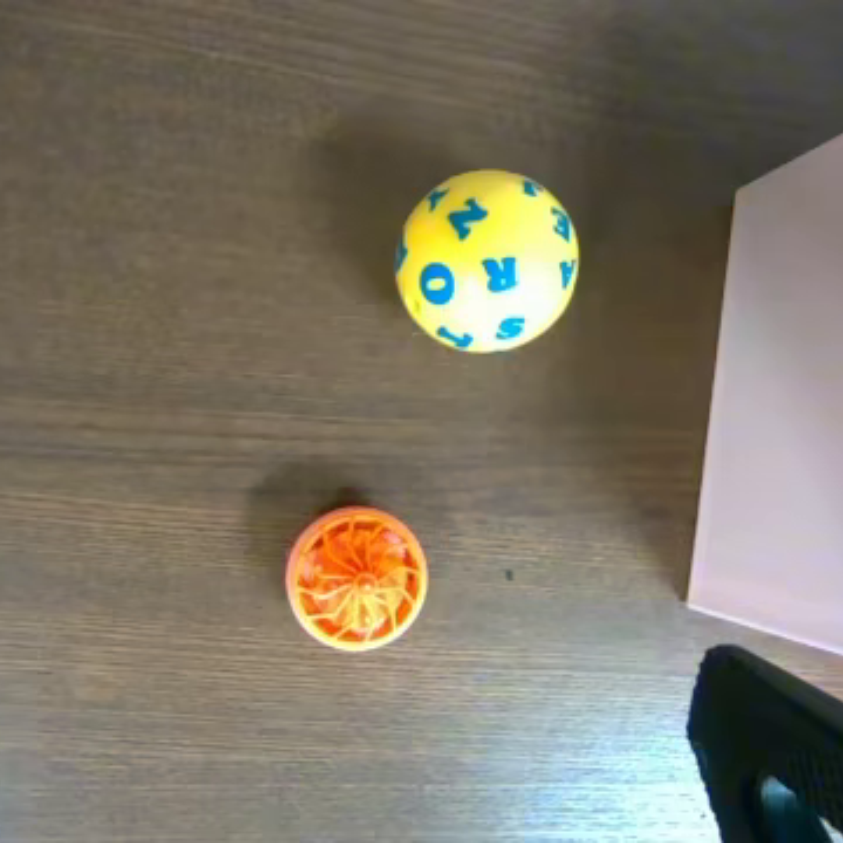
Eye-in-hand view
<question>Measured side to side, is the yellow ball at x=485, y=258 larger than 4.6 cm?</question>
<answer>yes</answer>
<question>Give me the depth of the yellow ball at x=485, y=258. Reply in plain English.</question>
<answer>The estimated depth of the yellow ball at x=485, y=258 from the camera is 9.9 in.</answer>
